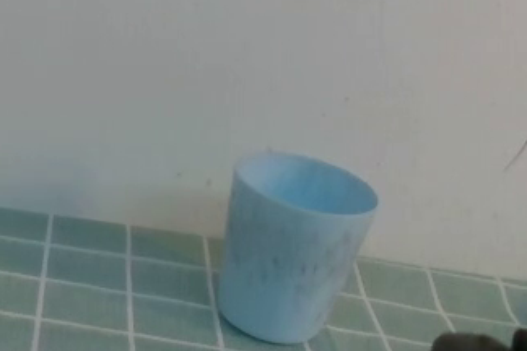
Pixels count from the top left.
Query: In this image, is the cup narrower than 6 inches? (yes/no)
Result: yes
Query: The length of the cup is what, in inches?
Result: 4.3
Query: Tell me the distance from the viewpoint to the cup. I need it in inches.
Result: 19.7
